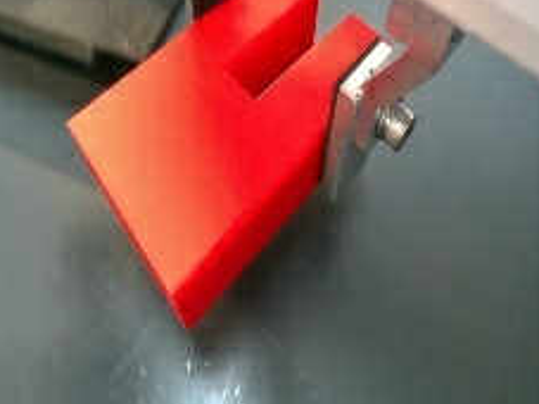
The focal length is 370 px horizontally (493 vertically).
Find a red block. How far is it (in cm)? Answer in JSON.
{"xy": [210, 146], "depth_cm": 12.8}
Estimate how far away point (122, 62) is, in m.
0.184
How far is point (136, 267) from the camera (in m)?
0.155
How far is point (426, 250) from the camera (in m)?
0.154
